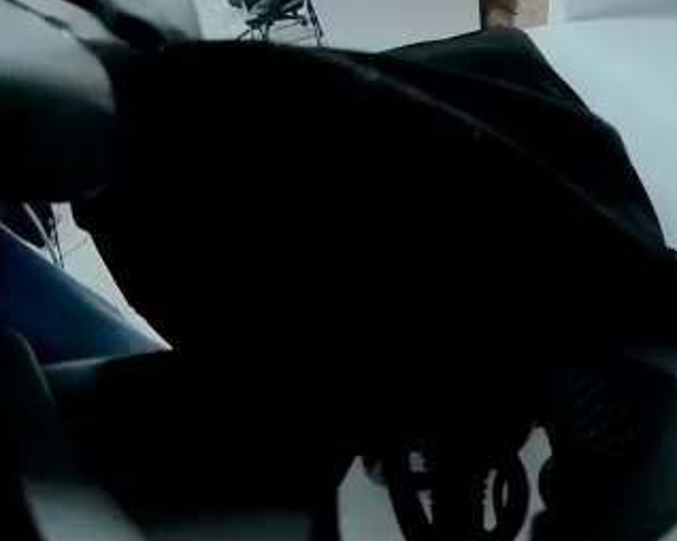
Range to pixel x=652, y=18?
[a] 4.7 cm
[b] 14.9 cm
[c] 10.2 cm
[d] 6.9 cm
b
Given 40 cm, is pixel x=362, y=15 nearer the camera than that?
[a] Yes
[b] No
b
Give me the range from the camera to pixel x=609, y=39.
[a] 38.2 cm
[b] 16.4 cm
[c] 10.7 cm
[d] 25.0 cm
b
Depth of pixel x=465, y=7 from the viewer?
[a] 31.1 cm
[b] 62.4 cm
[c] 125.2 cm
b
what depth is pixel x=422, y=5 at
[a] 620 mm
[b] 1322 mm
a
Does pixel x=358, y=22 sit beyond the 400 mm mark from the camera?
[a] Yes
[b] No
a
